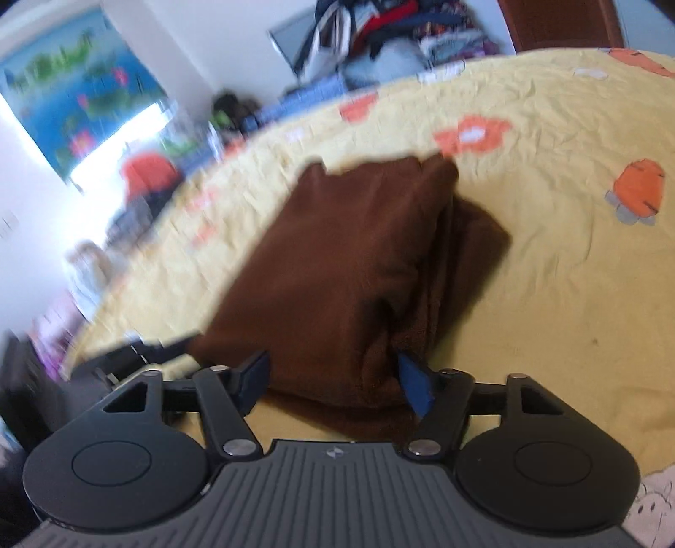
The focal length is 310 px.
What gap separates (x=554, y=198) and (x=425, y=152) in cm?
16.7

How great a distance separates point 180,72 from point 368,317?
121.58 inches

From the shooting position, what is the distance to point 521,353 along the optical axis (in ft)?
0.466

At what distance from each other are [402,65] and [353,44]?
32.2 cm

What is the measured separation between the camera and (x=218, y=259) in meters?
0.406

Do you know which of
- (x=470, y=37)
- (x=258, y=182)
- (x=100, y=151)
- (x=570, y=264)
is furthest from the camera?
(x=100, y=151)

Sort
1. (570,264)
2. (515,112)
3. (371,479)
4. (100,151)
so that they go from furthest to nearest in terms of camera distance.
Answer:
1. (100,151)
2. (515,112)
3. (570,264)
4. (371,479)

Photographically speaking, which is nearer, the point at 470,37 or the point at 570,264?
the point at 570,264

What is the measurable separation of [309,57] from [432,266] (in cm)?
187.0

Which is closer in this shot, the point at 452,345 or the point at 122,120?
the point at 452,345

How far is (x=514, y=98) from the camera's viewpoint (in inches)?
12.19

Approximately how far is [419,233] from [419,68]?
73.29 inches

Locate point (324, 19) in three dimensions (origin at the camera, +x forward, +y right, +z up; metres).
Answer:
(1.339, -0.068, 1.511)

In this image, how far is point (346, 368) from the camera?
6.39 inches

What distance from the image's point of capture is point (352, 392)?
15.4 centimetres

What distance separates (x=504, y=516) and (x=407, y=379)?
0.265 ft

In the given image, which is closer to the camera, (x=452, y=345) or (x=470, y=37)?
(x=452, y=345)

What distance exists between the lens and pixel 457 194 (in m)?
0.249

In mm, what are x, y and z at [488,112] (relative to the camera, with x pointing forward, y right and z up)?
(314, 188, 208)

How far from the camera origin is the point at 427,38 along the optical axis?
4.577ft

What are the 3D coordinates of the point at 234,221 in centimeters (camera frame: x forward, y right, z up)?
(46.1, -15.6, 9.2)

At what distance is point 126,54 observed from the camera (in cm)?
167.1

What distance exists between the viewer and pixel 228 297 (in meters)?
0.258
